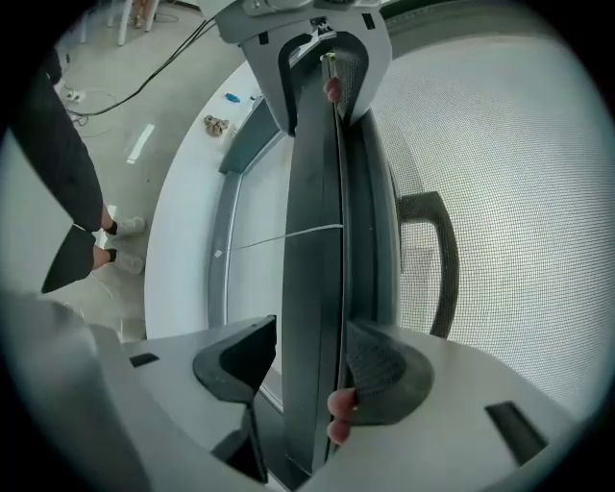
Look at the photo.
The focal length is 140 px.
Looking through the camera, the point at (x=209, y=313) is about 56 centimetres away.
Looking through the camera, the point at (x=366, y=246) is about 11 centimetres away.
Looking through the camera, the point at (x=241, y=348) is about 6 centimetres away.
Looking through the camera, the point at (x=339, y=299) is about 11 centimetres away.
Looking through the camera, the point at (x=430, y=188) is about 12 centimetres away.
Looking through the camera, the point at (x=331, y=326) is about 11 centimetres away.
